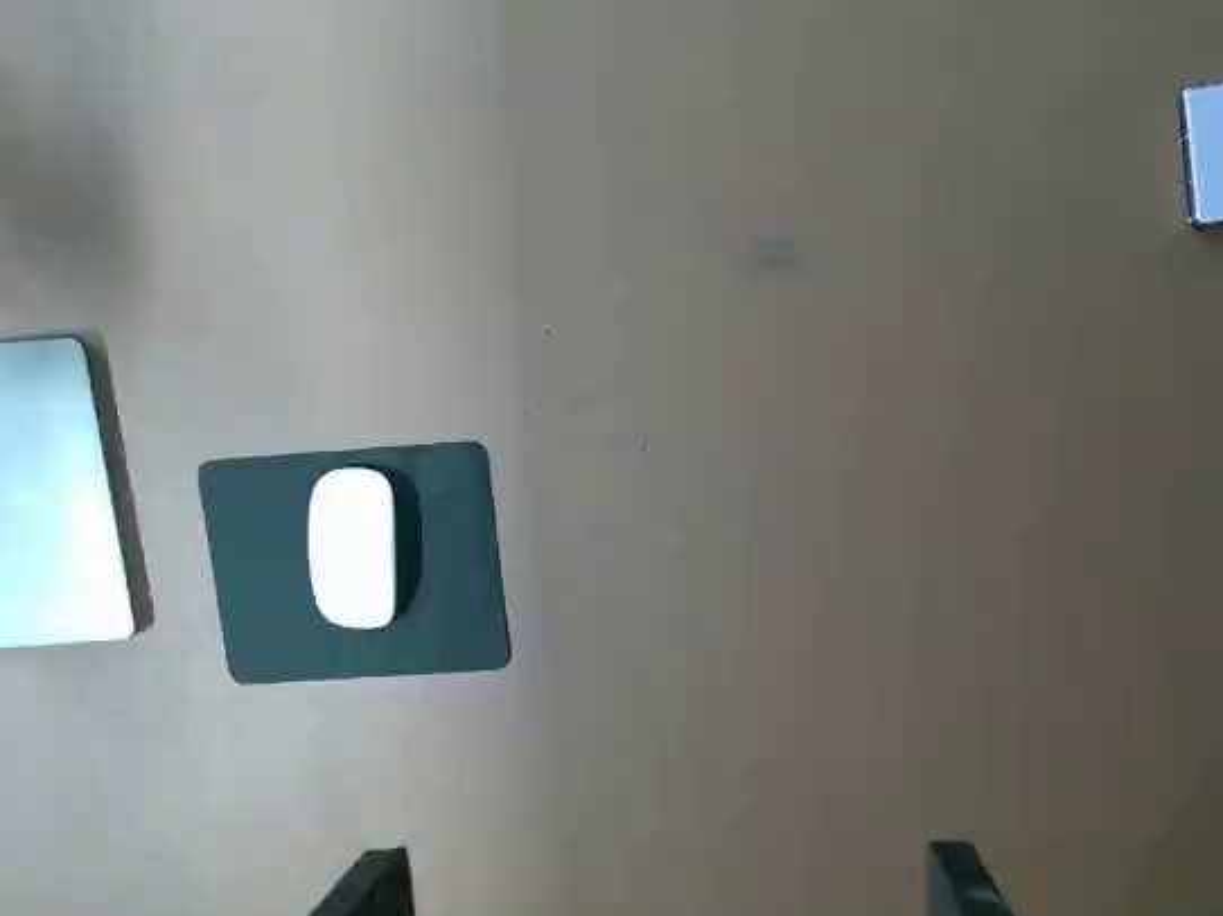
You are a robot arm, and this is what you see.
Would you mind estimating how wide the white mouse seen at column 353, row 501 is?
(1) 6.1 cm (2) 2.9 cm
(1) 6.1 cm

